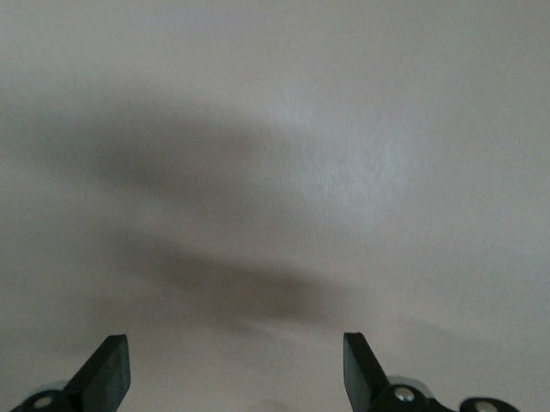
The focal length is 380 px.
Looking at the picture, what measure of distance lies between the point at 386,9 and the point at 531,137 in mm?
98

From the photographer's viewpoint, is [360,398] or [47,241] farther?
[47,241]

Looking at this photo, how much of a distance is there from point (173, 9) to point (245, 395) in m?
0.20

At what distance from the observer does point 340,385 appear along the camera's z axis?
0.21 meters

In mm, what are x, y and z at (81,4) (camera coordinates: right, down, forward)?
(-91, -95, 174)

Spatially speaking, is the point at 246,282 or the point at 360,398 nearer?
the point at 360,398

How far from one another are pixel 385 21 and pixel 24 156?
7.36 inches

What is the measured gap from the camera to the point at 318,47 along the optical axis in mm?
184

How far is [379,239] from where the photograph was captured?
0.649 feet

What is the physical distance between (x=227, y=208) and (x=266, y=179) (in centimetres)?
2.4

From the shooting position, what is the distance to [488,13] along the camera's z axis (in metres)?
0.19

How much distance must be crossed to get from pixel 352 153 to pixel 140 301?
131 millimetres

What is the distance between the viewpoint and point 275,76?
0.605 ft

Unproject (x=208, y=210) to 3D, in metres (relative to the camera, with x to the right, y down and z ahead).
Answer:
(-0.033, 0.002, 0.190)

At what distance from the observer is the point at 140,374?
198 mm

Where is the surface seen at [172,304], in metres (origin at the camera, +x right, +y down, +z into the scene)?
(-0.052, 0.050, 0.194)

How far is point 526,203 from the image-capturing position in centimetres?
20.1

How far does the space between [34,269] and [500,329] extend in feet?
0.80

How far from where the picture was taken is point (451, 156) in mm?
195

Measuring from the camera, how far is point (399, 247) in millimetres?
199
